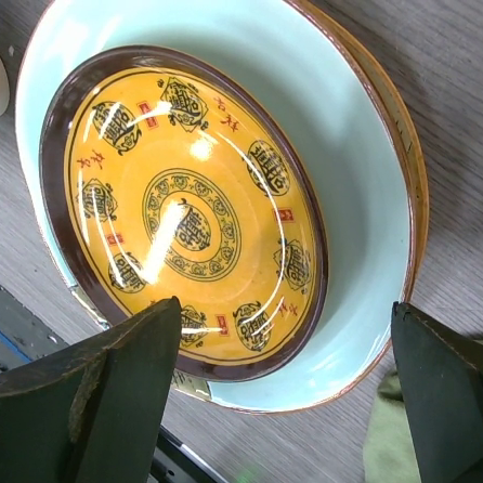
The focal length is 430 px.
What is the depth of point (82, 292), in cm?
23.1
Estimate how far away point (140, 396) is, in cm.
11.1
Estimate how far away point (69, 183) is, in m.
0.206
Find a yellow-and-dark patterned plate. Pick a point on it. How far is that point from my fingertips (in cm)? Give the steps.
Where the fingertips would meet: pixel (282, 310), depth ≈ 14.9 cm
Yellow-and-dark patterned plate: pixel (179, 195), depth ≈ 18.8 cm
Forward = object depth − fingertip depth = 18.8 − 14.9 = 3.9 cm
Right of the fingertips ≈ -4.7 cm
Down from the fingertips ≈ -4.6 cm
Straight-line distance = √(forward² + right² + down²) = √(3.9² + (-4.7)² + (-4.6)²) = 7.6 cm
